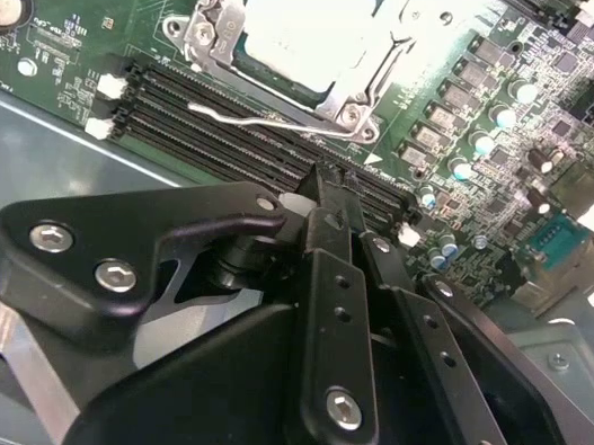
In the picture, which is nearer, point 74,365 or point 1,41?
point 74,365

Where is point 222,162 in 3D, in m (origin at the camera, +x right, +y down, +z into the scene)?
(-0.035, -0.028, 0.212)

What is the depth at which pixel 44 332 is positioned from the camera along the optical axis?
0.067 meters

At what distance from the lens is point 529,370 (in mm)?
98

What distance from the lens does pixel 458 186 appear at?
0.700ft

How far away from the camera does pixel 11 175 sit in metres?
0.202

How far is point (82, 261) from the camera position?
0.227ft

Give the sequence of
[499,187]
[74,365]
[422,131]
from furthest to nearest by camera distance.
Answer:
[499,187] > [422,131] > [74,365]

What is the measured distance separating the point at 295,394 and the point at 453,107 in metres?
0.162

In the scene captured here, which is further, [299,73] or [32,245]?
[299,73]

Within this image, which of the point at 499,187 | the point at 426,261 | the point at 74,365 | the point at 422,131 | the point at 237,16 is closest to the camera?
the point at 74,365

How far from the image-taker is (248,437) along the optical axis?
0.199 feet

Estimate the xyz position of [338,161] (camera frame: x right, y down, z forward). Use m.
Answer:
(0.019, -0.028, 0.206)

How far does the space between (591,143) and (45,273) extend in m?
0.219

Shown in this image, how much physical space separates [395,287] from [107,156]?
156 mm

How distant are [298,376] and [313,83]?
0.141 m

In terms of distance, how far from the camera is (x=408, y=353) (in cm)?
8.6

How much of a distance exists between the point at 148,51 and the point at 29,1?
4.9cm

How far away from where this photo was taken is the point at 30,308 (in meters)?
0.067

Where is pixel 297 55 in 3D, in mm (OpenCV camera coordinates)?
(0, -66, 177)

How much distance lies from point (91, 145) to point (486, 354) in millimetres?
183

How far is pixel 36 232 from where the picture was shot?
7.0 cm

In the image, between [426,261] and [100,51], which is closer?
[100,51]
